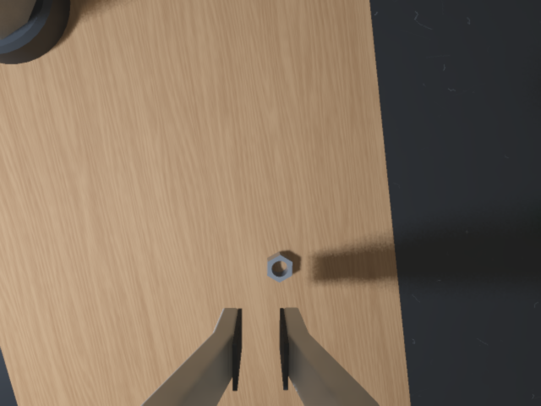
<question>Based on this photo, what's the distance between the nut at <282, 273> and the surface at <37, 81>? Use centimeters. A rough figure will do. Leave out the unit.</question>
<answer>23</answer>
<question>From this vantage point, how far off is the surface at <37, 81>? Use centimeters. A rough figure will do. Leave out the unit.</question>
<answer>21</answer>
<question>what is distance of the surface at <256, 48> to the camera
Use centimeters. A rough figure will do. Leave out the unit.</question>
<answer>21</answer>
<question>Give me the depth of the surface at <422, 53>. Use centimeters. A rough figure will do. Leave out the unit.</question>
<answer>22</answer>
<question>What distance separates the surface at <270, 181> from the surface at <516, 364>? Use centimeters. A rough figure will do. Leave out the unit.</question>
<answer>27</answer>
